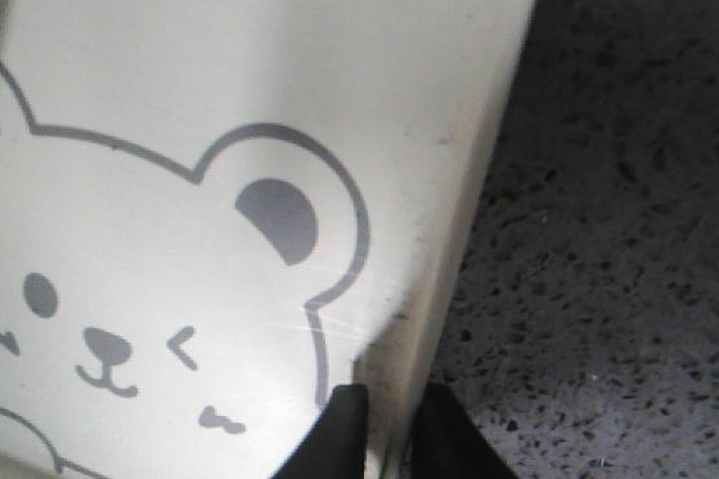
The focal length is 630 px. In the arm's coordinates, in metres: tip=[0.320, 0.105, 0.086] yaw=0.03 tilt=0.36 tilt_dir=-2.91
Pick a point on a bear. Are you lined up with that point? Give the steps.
Bear: pixel (158, 359)
Going straight down, the gripper lands at: (402, 409)
Gap right in the picture ≈ -0.059 m
Gap up in the picture ≈ -0.004 m
Picture right, in the arm's axes = (cos(yaw), sin(yaw)) = (cos(0.03), sin(0.03)) = (1.000, 0.030)
Picture up, in the arm's axes = (-sin(yaw), cos(yaw)) = (-0.030, 1.000)
Move = gap right * picture right + gap up * picture up = -0.059 * (1.000, 0.030) + (-0.004) * (-0.030, 1.000) = (-0.059, -0.006) m
Goal = tip + move = (0.320, 0.105) + (-0.059, -0.006) = (0.261, 0.099) m
Distance to move = sqrt((-0.059)^2 + (-0.006)^2) = 0.059 m
Lined up (within 0.02 m)? 0.059 >= 0.02, so no
